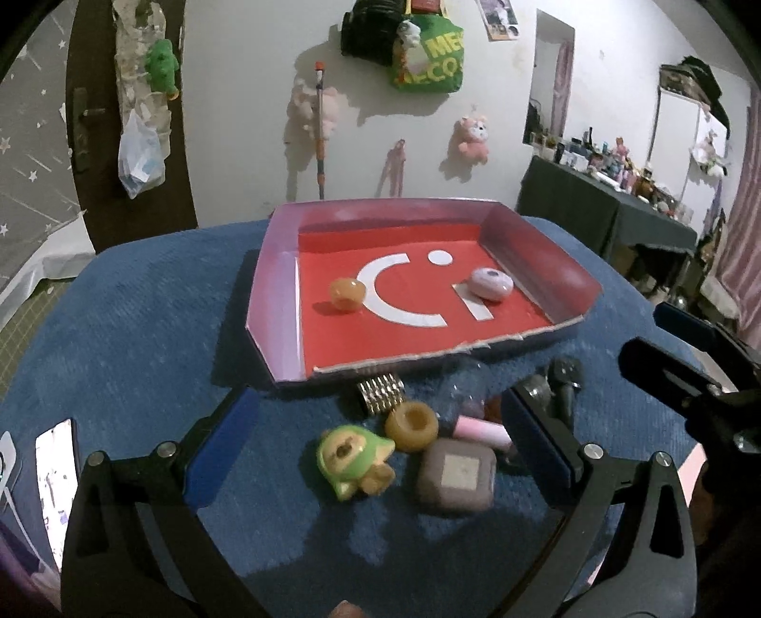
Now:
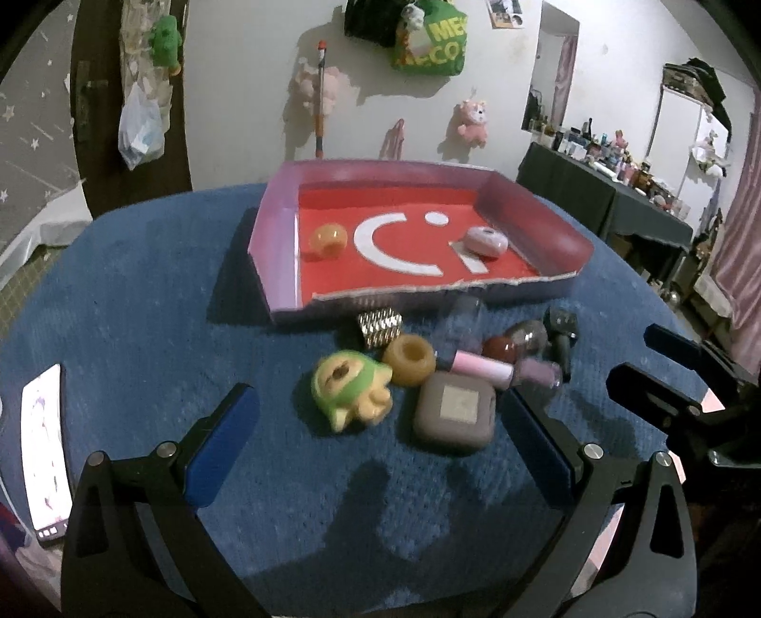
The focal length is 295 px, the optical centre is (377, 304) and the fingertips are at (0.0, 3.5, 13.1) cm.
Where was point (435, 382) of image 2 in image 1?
[437, 450]
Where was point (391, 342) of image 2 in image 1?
[394, 410]
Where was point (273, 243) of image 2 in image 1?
[273, 300]
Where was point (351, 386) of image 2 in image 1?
[355, 464]
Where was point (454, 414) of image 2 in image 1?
[455, 482]
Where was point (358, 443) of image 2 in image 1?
[363, 508]
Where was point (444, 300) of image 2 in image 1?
[447, 363]
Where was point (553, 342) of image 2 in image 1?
[557, 393]
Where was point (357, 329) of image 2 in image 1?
[360, 396]
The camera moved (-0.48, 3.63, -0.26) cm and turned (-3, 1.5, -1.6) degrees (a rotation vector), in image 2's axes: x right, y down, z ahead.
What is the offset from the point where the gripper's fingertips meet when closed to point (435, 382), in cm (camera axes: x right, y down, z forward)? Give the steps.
Match in image 1: (437, 450)
Lens distortion: too large to triangulate
Depth ~ 17.3 cm
Right of the camera ~ 3.6 cm
Down from the camera ~ 4.8 cm
Offset = (right, down, depth) - fingertips = (3.6, 4.8, 17.3) - (0.0, 3.5, 13.1) = (3.6, 1.3, 4.2) cm
Is that point where the fingertips would close? no
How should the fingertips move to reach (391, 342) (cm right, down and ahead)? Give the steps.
Match in image 1: (394, 410)
Lens distortion: too large to triangulate
Depth ~ 19.4 cm
Right of the camera = (x - centre x) * depth / focal length = (391 - 377) * 19.4 / 295 = 0.9 cm
Down from the camera = (y - centre y) * depth / focal length = (342 - 304) * 19.4 / 295 = 2.5 cm
Offset = (right, down, depth) - fingertips = (0.9, 2.5, 19.4) - (0.0, 3.5, 13.1) = (0.9, -1.0, 6.3) cm
Is that point where the fingertips would close? no
